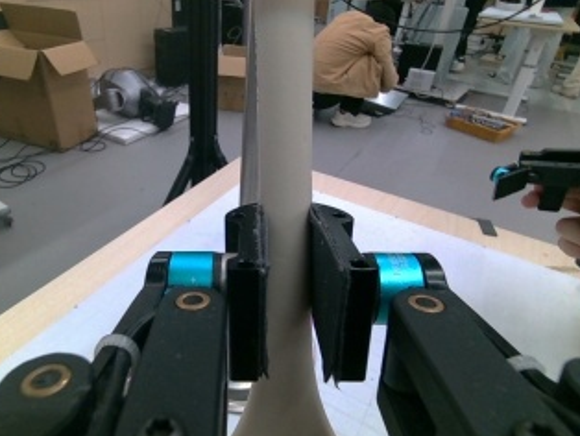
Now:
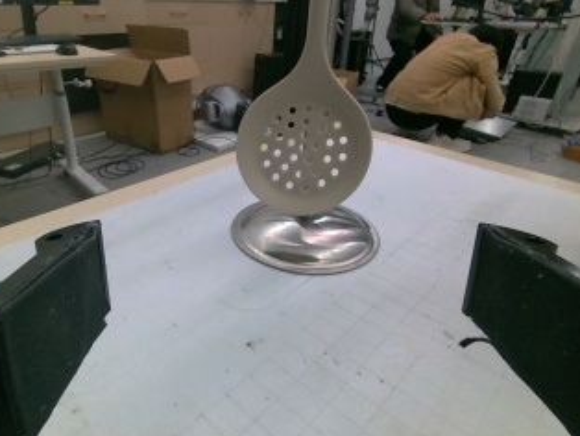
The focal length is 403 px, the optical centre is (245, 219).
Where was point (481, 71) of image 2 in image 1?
[377, 51]
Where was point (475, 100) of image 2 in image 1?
[373, 80]
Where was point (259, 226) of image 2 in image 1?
hidden
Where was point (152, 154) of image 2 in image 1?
[52, 153]
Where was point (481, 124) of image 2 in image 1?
[378, 98]
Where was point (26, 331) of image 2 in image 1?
on the gripper
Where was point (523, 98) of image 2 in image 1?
[412, 71]
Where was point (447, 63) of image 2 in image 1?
[346, 43]
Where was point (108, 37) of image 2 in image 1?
out of view
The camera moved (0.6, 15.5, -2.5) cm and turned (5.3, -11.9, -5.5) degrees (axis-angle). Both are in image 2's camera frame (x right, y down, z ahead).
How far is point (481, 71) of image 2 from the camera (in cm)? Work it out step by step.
Match in image 1: (377, 51)
Lens distortion: small
Without the rotation = (377, 51) rotated by (-5.3, 11.9, 5.5) degrees = (487, 97)
Disparity in y = 97 − 71 = 26 px
Pixels from centre = 97 − 219 = -122 px
Depth = (focal length × move down − pixels from centre × move ahead) ÷ disparity = (403 × 15.5 − (-122) × (-2.5)) ÷ 26 = (6246.5 − 305) ÷ 26 = 5941.5 ÷ 26 = 228.5 cm
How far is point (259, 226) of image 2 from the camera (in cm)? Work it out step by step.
Match in image 1: hidden, so can't triangulate
Estimated depth ≈ 41.2 cm
